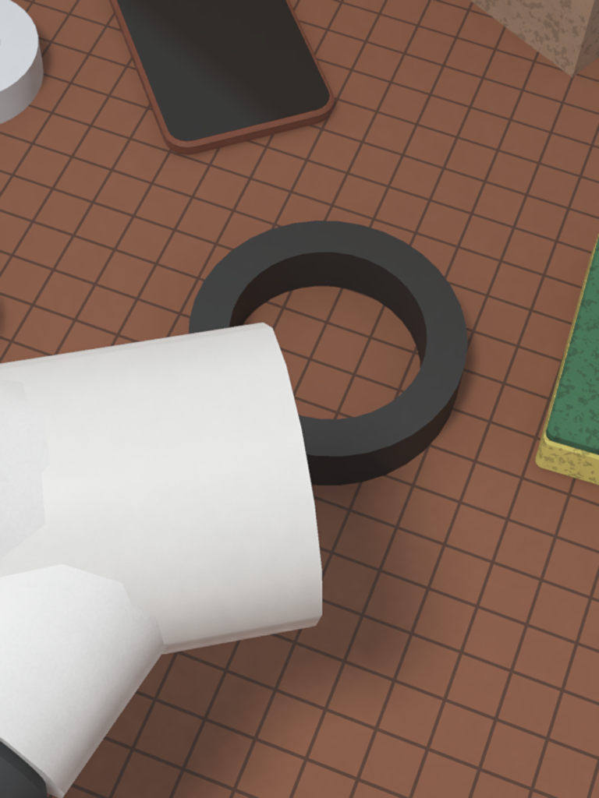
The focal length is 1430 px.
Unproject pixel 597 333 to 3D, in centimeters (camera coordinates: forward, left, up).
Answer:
(54.8, -11.4, 2.5)

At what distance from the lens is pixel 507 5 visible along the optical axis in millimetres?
655

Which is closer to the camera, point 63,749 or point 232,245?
point 63,749

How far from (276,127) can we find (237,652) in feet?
0.779

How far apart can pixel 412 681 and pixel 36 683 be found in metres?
0.206

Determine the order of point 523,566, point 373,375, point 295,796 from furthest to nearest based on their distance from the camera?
1. point 373,375
2. point 523,566
3. point 295,796

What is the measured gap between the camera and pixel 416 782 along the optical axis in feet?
1.602

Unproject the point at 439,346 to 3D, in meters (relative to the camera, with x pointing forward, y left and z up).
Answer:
(0.548, -0.053, 0.020)

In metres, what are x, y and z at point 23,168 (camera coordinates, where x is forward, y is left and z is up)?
(0.614, 0.118, 0.099)

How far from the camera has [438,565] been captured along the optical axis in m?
0.529

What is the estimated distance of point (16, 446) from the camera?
1.105ft

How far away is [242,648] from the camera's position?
510mm

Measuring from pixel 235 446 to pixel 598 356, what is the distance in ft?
0.786

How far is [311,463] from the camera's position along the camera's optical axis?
52.8cm

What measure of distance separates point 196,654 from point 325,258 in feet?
0.547

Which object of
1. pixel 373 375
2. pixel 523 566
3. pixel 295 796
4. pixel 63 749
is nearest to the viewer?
pixel 63 749

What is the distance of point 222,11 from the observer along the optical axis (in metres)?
0.653

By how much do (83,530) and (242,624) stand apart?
5.0cm

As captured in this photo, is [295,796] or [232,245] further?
[232,245]

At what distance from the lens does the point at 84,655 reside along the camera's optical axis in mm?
336

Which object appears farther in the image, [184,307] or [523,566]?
[184,307]

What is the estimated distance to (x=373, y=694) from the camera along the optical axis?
1.651 feet

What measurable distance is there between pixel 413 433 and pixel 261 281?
9.1 cm
